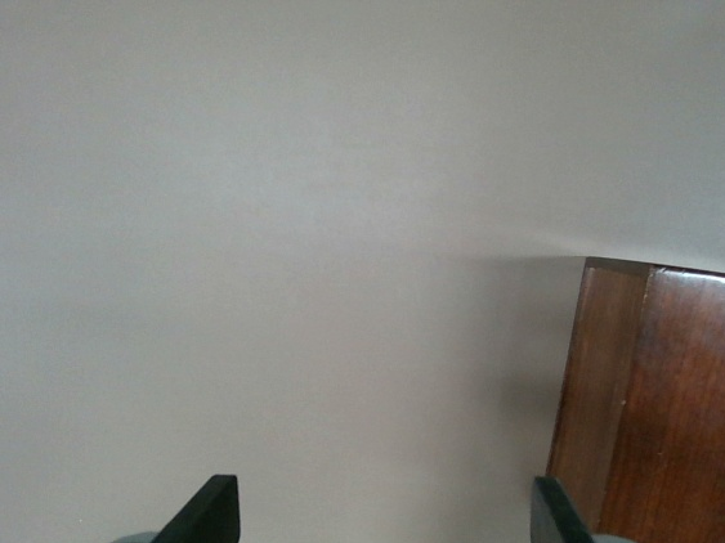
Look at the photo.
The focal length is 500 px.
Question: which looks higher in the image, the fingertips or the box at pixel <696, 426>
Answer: the box at pixel <696, 426>

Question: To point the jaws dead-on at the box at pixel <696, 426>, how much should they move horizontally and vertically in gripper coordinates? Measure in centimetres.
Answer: right 23.5 centimetres / down 4.9 centimetres

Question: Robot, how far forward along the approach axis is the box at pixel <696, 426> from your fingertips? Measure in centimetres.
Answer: approximately 23.2 centimetres

